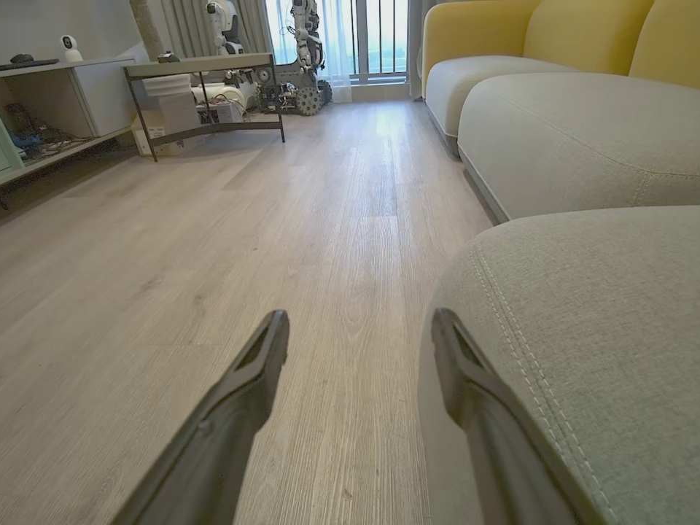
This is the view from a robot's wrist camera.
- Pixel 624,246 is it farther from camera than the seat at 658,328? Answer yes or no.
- yes
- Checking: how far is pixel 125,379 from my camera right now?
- I'd say 68.0 centimetres.
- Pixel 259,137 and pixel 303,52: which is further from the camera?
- That would be pixel 303,52.
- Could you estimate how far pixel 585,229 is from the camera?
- I'd say 30.2 centimetres.
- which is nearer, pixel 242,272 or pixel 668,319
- Pixel 668,319.
